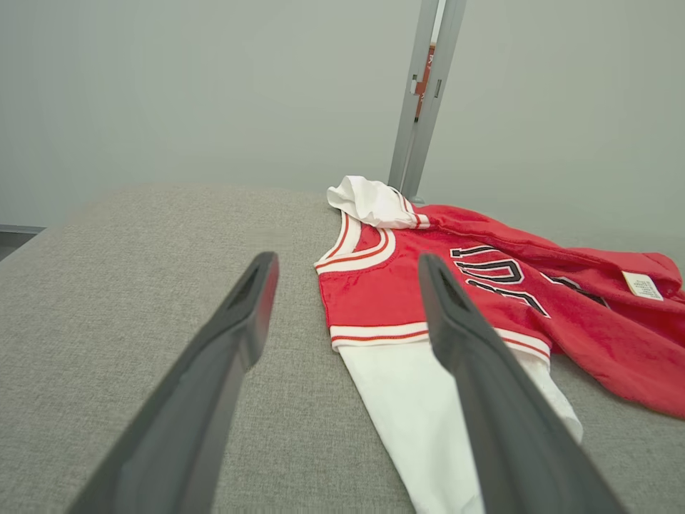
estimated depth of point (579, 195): 84.6 centimeters
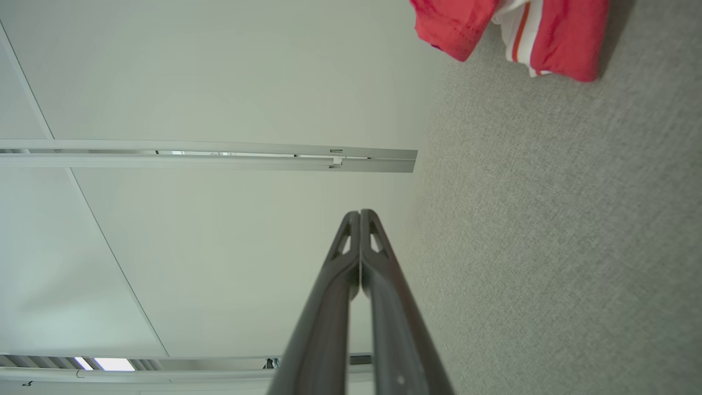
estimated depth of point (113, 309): 105.7 centimeters
